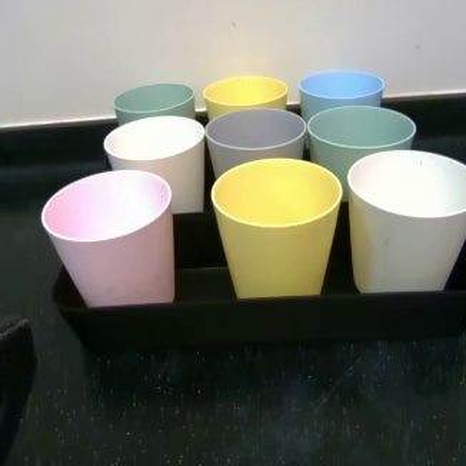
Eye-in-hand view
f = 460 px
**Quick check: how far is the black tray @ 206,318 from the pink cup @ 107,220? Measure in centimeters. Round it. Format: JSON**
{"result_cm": 10}

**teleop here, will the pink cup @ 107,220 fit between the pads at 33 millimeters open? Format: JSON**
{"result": false}

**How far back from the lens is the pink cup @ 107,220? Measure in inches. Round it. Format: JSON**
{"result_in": 13}

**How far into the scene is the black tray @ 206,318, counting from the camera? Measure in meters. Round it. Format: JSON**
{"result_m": 0.28}

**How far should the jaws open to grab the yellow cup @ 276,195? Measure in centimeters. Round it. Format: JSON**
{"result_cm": 7}

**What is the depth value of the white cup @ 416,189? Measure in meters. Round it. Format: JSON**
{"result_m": 0.32}

